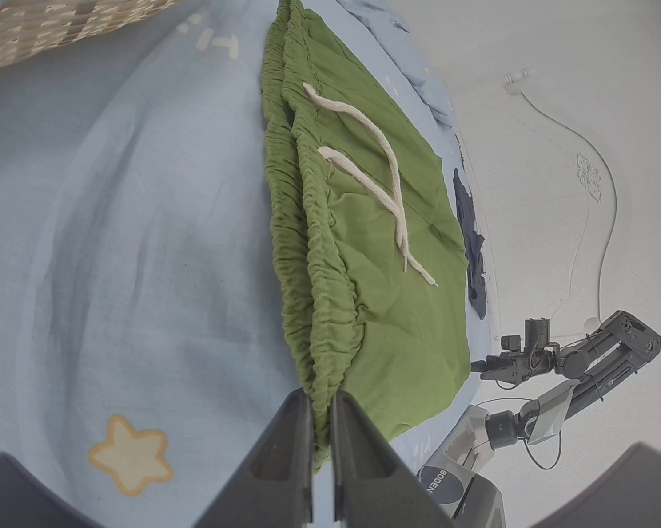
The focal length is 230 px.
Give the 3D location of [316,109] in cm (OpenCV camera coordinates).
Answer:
(-0.9, -11.1, 14.8)

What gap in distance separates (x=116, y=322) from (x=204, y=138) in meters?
0.101

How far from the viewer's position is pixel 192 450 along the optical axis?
7.5 cm

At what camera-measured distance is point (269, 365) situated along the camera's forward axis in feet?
0.377

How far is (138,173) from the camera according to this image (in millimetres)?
80

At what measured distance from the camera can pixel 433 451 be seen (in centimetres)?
27.2

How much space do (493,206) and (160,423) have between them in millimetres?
1187

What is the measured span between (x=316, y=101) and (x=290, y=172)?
6.8 cm

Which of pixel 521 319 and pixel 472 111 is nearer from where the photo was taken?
pixel 521 319

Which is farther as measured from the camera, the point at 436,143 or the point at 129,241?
the point at 436,143

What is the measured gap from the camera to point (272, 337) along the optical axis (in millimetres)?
119

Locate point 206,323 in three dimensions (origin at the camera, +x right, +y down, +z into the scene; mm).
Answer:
(-56, 27, 95)

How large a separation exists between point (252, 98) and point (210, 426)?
0.646ft

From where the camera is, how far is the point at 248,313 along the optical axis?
0.112m

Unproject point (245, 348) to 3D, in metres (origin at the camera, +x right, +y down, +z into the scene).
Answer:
(-0.042, 0.043, 0.106)

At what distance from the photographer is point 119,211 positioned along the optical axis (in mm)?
73

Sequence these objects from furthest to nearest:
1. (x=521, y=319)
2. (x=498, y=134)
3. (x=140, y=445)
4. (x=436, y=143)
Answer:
1. (x=498, y=134)
2. (x=521, y=319)
3. (x=436, y=143)
4. (x=140, y=445)

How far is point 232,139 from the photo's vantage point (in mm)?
119

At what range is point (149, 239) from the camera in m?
0.081

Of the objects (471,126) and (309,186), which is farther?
(471,126)

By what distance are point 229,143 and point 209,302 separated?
90mm

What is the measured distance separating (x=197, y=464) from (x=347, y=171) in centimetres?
18.5

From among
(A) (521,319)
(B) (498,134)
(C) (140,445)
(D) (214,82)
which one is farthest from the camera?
(B) (498,134)
